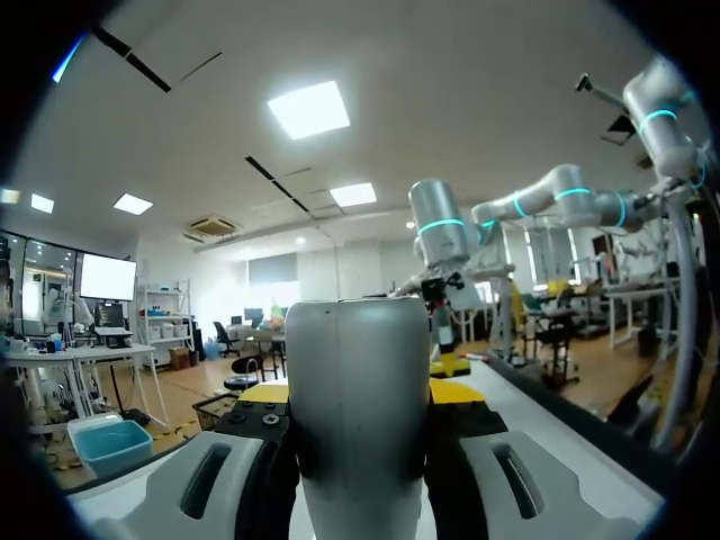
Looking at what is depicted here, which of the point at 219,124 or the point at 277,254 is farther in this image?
the point at 277,254

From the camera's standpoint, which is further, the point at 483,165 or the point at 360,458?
the point at 483,165

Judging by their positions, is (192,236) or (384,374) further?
(192,236)

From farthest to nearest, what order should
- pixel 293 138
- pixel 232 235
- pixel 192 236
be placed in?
pixel 232 235 → pixel 192 236 → pixel 293 138

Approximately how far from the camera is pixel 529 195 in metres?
0.58

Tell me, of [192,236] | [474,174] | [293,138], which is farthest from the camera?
[192,236]

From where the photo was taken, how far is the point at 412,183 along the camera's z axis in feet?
10.69

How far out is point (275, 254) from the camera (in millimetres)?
5334

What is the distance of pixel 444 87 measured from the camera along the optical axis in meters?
1.44

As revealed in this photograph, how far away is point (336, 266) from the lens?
5193 mm

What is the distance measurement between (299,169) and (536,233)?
14.826ft

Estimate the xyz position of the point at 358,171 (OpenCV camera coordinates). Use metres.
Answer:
(-0.093, -1.365, 2.828)

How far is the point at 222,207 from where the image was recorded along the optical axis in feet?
10.17

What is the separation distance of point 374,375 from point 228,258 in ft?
20.31

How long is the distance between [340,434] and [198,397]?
3.07 meters

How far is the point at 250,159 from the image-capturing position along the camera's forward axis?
2.16 meters

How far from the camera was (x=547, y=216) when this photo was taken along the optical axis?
147.48 inches

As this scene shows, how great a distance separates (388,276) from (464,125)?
3532mm

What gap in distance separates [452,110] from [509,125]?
71.2cm

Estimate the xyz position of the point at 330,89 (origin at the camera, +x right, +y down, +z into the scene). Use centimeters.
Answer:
(-27.4, -146.4, 140.2)

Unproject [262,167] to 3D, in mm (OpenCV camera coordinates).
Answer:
(-1200, -1301, 2381)

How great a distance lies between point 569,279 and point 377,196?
4173mm

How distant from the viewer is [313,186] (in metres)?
3.06
